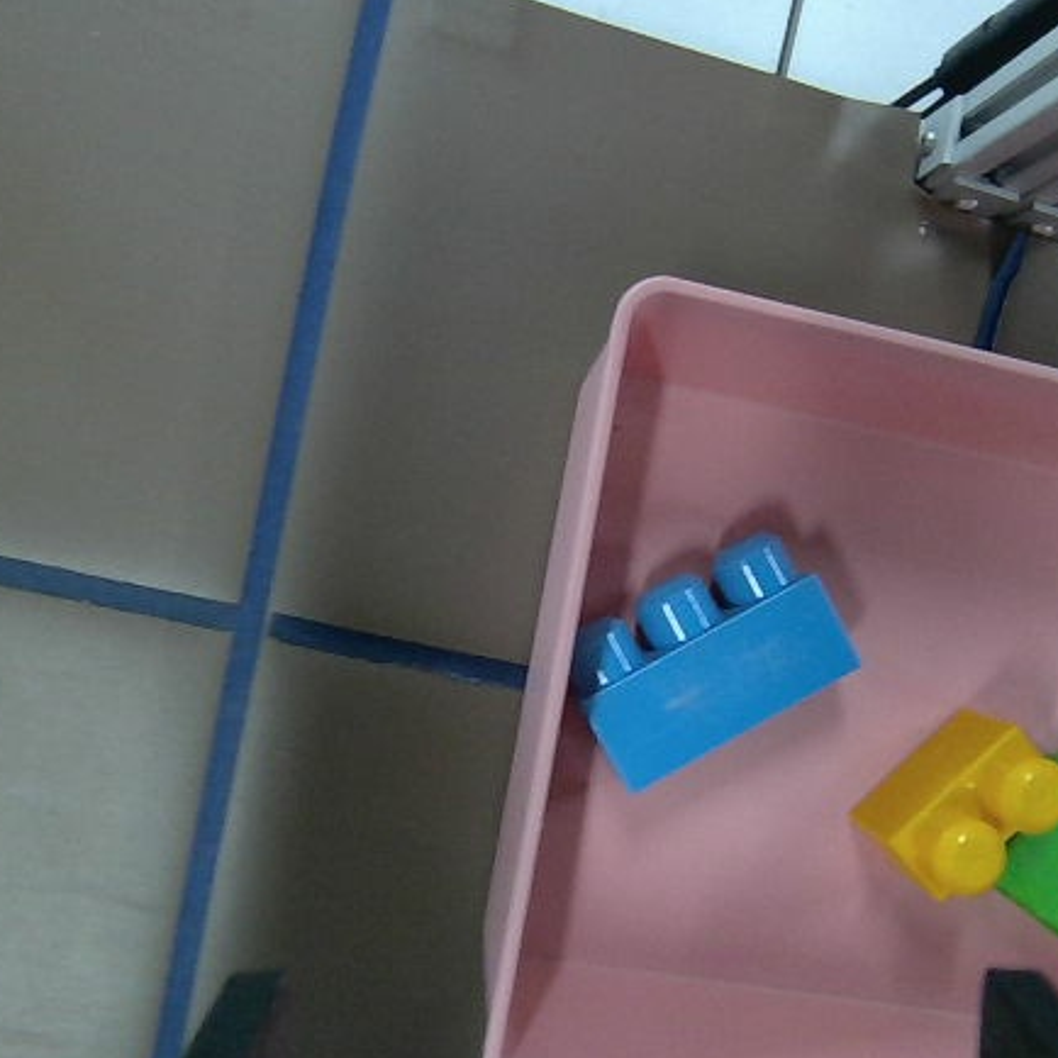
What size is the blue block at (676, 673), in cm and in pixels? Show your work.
True span: about 9.6 cm
Endpoints: (591, 720), (825, 591)
Span in the image = sqrt((825 - 591)^2 + (720 - 591)^2) = 267 px
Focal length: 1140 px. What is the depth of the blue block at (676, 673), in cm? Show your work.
Distance from the camera = focal length * true span / span in the image = 1140 * 9.6 / 267 = 41.0 cm
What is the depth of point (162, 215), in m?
0.397
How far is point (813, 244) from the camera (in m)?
0.432
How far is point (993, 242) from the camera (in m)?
0.441
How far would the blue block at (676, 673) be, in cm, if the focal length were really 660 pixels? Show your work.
Distance from the camera = focal length * true span / span in the image = 660 * 9.6 / 267 = 23.7 cm
